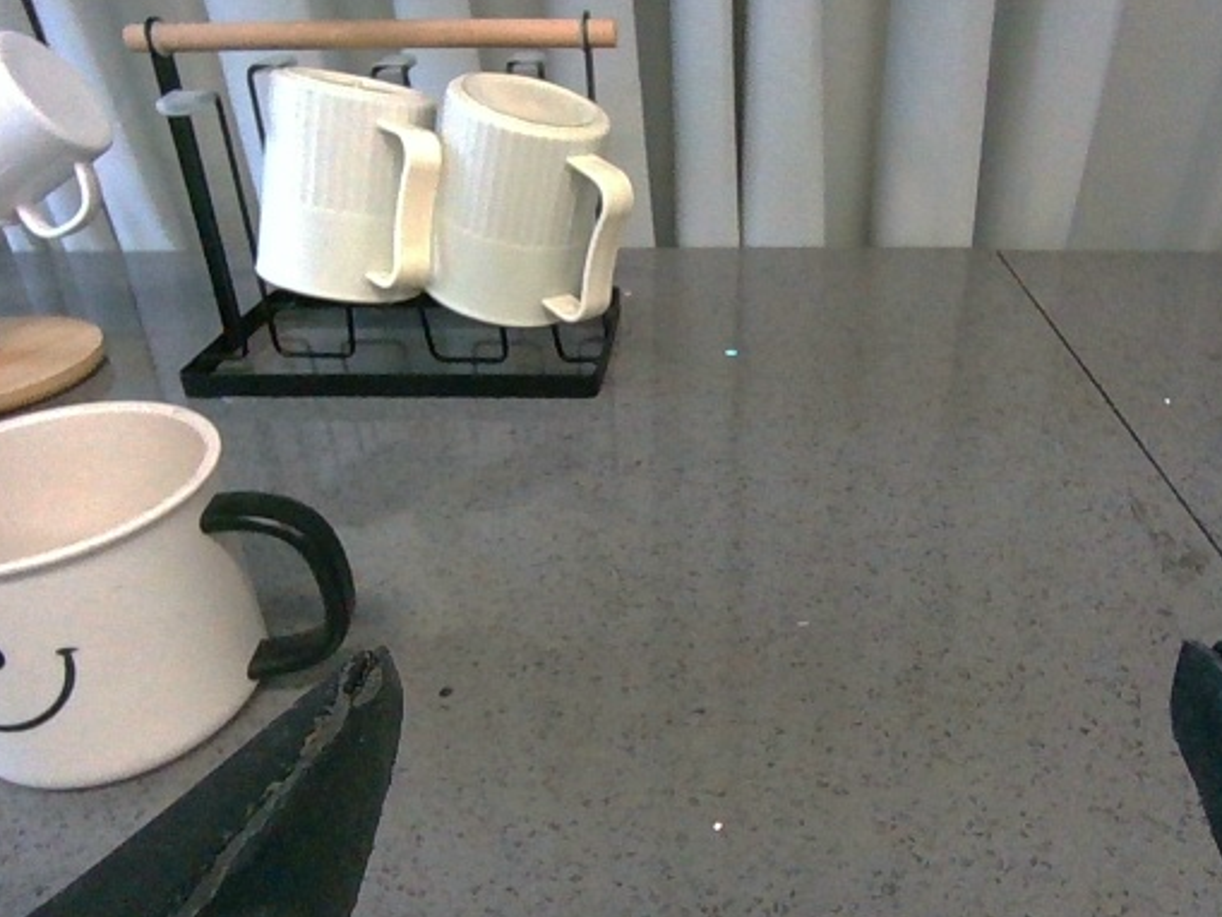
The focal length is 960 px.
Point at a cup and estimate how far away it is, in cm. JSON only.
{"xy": [70, 594], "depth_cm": 24.9}
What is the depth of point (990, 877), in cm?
25.5
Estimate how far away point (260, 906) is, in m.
0.073
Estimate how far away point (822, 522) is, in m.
0.400
